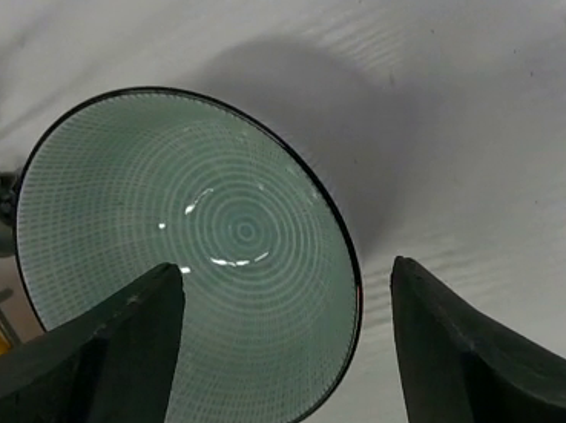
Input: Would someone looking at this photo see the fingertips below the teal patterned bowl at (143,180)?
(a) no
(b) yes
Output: b
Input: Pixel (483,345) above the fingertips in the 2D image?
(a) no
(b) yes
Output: a
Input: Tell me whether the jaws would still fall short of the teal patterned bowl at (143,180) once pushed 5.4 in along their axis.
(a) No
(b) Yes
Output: a
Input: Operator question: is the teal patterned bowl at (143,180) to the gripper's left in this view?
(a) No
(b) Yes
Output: b
